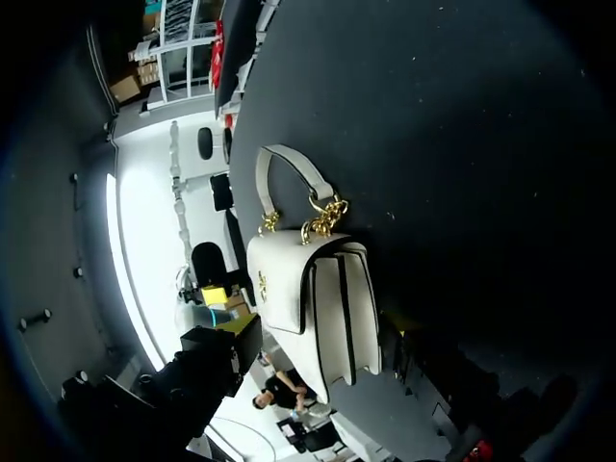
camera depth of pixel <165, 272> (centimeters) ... 220.9
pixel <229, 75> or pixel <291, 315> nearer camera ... pixel <291, 315>
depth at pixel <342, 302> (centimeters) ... 12.1
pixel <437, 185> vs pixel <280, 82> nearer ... pixel <437, 185>
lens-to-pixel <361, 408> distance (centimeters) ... 20.3
